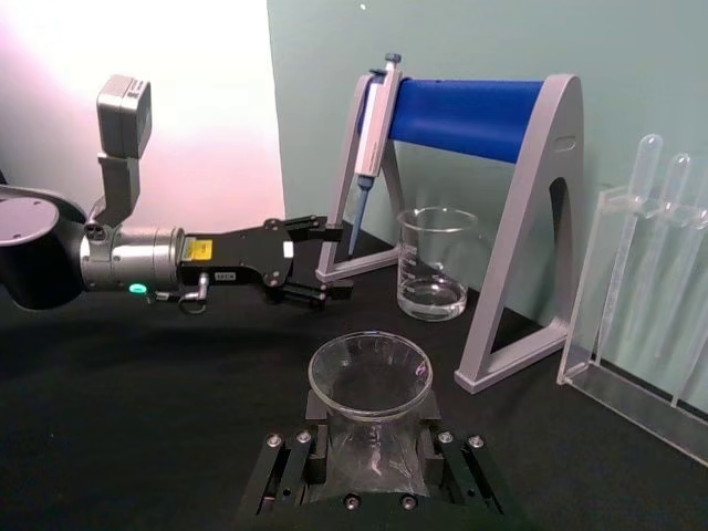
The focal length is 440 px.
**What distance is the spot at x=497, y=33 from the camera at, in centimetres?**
Looking through the camera, the spot at x=497, y=33 is about 47 cm away.

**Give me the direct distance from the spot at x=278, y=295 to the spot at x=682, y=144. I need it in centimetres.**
The distance separating the spot at x=278, y=295 and the spot at x=682, y=144 is roughly 35 cm.

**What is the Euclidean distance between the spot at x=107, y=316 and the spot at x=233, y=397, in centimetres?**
The distance from the spot at x=107, y=316 to the spot at x=233, y=397 is 24 cm.

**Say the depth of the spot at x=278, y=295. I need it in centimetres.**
From the viewpoint of this photo, the spot at x=278, y=295 is 37 cm away.

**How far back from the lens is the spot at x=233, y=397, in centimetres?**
In camera coordinates, the spot at x=233, y=397 has a depth of 40 cm.

